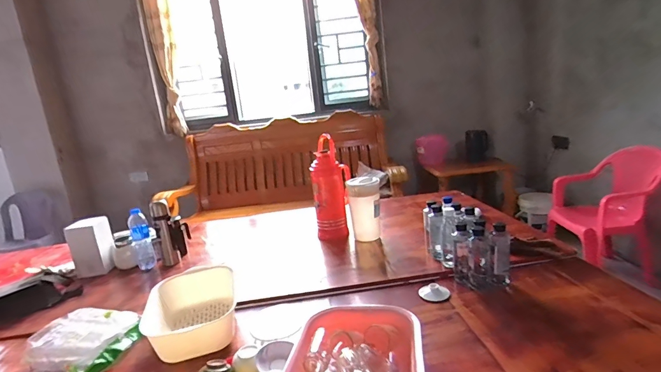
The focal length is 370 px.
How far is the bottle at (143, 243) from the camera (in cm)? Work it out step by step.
Edge pixels: (133, 208), (149, 270)
True size ≈ 24.7 cm
Size in pixels = sqrt((149 - 133)^2 + (270 - 208)^2) = 64 px
Depth = focal length * true size / size in pixels = 370 * 24.7 / 64 = 142.8 cm
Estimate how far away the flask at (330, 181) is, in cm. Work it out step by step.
Edge pixels: (325, 133), (338, 240)
True size ≈ 43.8 cm
Size in pixels = sqrt((338 - 325)^2 + (240 - 133)^2) = 108 px
Depth = focal length * true size / size in pixels = 370 * 43.8 / 108 = 150.1 cm
